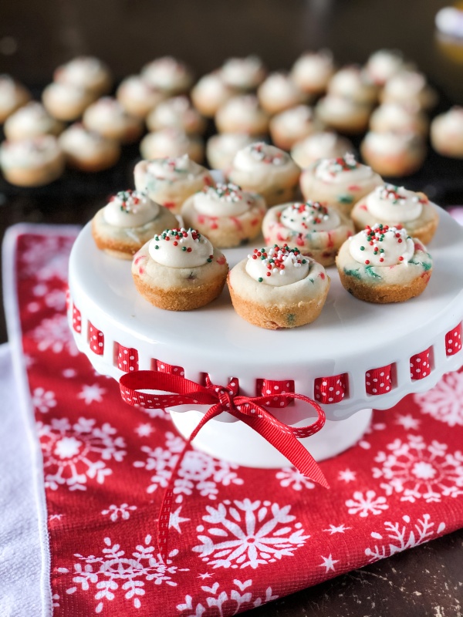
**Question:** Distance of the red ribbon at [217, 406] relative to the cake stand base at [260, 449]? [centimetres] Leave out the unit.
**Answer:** 7.4

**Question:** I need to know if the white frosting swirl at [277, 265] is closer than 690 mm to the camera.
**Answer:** yes

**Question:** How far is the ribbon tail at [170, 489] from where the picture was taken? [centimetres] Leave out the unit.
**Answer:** 50.2

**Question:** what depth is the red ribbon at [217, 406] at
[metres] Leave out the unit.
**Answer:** 0.479

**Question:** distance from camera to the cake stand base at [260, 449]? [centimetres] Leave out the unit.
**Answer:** 54.4

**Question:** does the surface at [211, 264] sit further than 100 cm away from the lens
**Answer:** no

